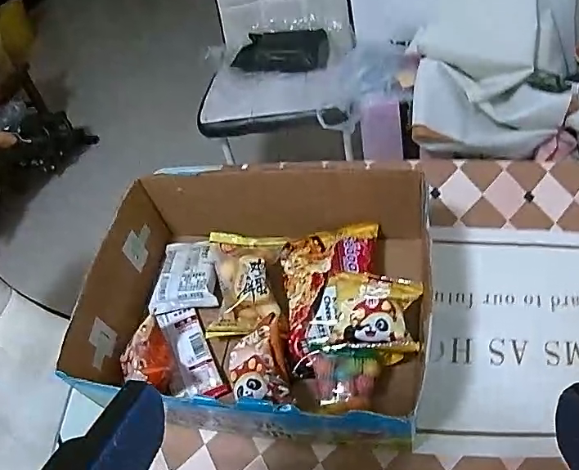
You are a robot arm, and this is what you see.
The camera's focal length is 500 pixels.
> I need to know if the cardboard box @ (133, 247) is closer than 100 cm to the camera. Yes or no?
yes
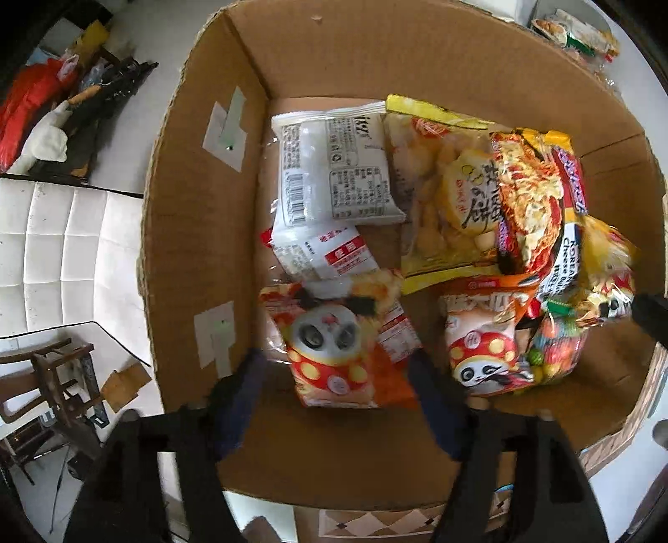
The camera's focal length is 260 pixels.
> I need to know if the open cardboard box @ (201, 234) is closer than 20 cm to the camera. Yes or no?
yes
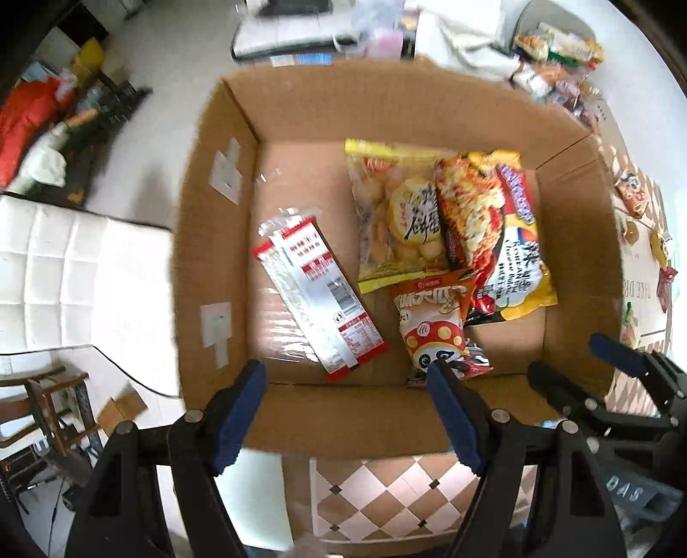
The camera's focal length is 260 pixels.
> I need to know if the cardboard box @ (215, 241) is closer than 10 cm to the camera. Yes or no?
no
